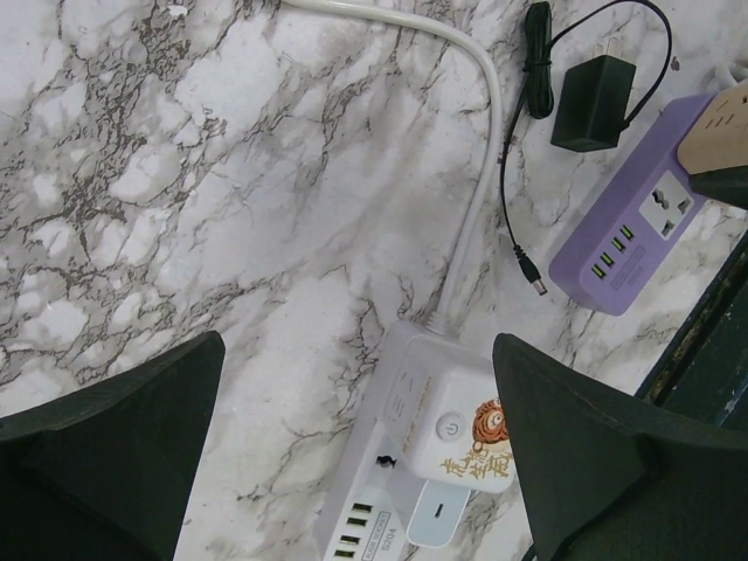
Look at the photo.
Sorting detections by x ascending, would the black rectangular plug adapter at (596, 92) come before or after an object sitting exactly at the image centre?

After.

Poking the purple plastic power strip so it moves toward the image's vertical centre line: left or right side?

Right.

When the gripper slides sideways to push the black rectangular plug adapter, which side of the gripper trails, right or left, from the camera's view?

Left.

